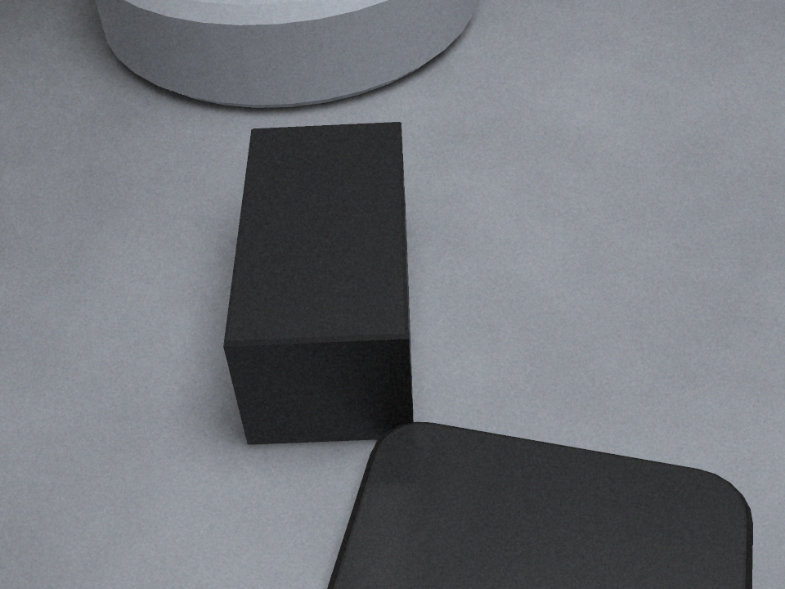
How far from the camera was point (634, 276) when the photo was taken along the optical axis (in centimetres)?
26.0

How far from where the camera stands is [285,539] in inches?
8.37

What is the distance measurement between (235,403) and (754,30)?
209 millimetres

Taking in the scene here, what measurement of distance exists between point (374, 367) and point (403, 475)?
0.023 m

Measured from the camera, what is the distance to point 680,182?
0.284 m

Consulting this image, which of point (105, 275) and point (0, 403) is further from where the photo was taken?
point (105, 275)

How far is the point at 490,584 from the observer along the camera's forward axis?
0.639ft

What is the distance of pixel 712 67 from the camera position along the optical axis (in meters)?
0.320

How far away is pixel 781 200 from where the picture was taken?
277mm

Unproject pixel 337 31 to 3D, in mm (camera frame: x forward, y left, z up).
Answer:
(296, 16, 75)

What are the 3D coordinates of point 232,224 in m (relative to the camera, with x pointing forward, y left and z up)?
(0.280, 0.043, 0.019)

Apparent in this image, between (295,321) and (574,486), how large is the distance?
65mm

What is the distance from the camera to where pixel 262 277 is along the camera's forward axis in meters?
0.217

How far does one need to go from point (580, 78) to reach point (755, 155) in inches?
2.33

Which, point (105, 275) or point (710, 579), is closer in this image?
point (710, 579)

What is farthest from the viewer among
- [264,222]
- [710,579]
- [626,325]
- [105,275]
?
[105,275]

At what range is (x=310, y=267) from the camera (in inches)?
8.60

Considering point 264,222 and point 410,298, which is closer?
point 264,222

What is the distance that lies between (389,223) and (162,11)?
11.6 centimetres

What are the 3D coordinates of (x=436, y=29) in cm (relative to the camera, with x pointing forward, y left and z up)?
(31.8, -1.3, 8.1)

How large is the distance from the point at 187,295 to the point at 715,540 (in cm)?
13.8

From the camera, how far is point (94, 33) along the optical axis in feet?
1.148

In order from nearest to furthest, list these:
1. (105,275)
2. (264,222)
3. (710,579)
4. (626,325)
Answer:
(710,579), (264,222), (626,325), (105,275)
